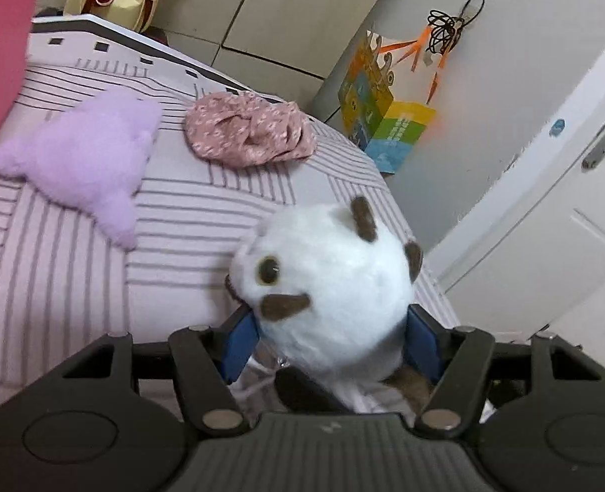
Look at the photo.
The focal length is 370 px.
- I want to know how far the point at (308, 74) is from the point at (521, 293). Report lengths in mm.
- 898 mm
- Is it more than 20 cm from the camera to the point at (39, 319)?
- No
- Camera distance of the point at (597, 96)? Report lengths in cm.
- 45.1 cm
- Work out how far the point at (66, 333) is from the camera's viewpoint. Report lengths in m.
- 0.142 m
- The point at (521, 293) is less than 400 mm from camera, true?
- No
